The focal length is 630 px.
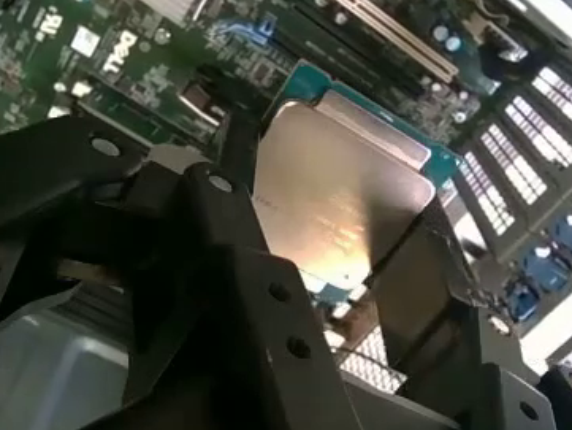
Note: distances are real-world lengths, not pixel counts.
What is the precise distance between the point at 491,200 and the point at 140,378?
10.17 inches

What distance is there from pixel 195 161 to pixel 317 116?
0.093 feet

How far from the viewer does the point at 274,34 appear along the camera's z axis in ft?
1.124

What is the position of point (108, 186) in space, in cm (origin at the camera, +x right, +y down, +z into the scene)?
(-2.8, -0.5, 10.1)

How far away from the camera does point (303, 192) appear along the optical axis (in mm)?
145

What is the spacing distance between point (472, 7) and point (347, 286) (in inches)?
9.30

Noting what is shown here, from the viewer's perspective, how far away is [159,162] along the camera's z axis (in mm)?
119

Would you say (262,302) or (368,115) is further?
(368,115)

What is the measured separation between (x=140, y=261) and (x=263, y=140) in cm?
4.5

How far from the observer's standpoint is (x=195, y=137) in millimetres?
372

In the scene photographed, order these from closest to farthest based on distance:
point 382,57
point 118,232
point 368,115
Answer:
point 118,232 → point 368,115 → point 382,57

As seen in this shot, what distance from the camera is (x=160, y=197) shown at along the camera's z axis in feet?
0.362

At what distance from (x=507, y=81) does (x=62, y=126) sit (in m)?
0.305

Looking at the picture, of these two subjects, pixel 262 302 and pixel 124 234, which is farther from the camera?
pixel 124 234

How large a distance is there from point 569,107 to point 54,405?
1.119 ft

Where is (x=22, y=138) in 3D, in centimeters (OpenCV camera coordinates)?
(-4.1, -1.2, 9.8)

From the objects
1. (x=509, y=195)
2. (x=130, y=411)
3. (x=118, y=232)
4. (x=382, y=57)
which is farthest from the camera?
(x=382, y=57)

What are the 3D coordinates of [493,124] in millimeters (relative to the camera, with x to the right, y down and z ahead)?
(119, -52, 355)

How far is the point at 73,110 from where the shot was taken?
13.98 inches

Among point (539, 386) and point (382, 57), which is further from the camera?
point (382, 57)

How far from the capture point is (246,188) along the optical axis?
114mm

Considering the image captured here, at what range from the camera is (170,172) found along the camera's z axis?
0.118 m

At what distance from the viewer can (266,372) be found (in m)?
0.072
